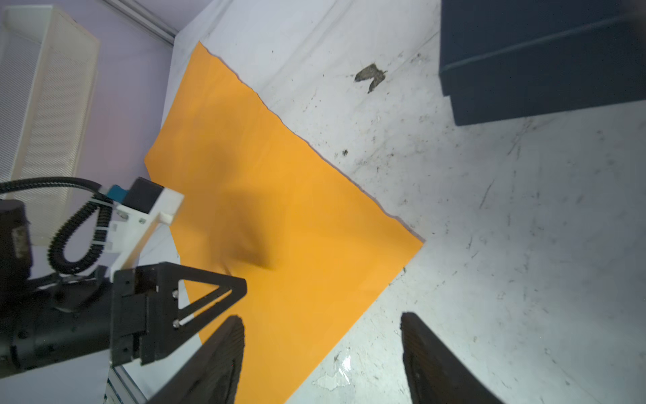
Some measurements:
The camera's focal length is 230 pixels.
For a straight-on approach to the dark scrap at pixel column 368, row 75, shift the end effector 0.05 metres to the right and 0.09 metres up.
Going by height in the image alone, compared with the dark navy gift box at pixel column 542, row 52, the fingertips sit lower.
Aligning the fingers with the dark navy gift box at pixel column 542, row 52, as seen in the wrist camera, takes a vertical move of 0.09 metres up.
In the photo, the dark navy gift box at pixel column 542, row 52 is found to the right of the gripper.
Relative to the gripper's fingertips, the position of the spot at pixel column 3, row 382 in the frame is lower.
